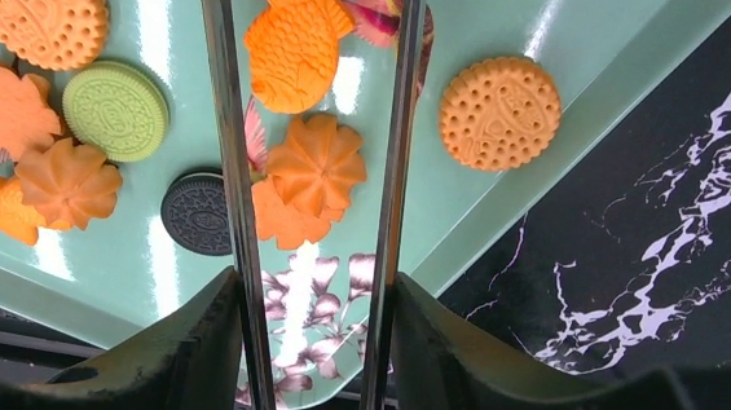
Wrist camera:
the round black cookie left-right relation to gripper: Left.
the round black cookie forward separation from the jaw tips along the tool axis: 2.9 inches.
